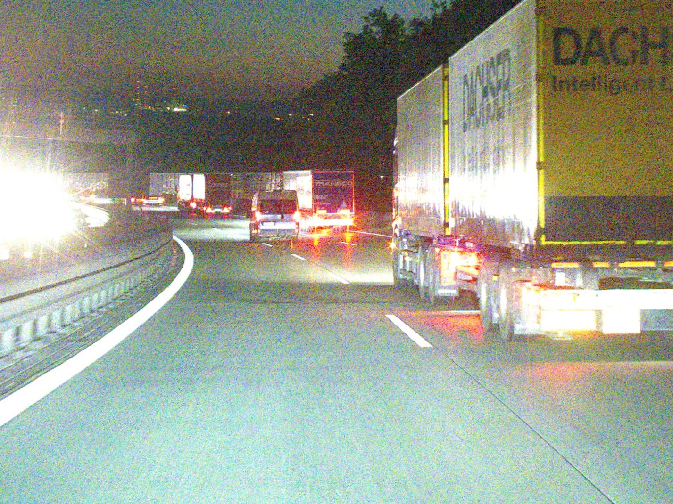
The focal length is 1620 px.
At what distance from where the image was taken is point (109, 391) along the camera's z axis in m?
14.5

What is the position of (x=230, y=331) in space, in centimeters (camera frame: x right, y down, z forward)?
(-146, 109, 2229)

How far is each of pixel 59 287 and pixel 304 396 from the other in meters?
7.41

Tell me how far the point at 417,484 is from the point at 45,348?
33.2 ft

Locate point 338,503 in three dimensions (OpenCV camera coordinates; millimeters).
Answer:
(13, 1351, 8720)

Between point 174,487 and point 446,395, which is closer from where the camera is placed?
point 174,487

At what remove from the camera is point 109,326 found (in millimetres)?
23263

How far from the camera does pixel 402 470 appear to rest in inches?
389

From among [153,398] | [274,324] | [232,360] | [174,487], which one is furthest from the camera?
[274,324]

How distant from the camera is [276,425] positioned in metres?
12.1

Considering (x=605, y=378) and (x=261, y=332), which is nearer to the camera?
(x=605, y=378)

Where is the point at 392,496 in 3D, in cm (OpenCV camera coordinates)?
(31, 136, 905)

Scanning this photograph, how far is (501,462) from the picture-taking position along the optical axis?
10211 millimetres

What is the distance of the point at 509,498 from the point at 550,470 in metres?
0.95

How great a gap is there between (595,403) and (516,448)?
291 centimetres

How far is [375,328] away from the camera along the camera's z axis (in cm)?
2277

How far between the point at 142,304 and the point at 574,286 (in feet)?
40.0

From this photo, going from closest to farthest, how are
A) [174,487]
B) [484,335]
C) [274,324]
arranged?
[174,487], [484,335], [274,324]

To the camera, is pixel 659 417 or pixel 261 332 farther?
pixel 261 332

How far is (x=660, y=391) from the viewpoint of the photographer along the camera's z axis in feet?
47.3

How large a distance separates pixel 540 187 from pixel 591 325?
2097 mm

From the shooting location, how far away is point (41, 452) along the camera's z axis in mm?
10706

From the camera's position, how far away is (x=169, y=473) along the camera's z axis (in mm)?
9808
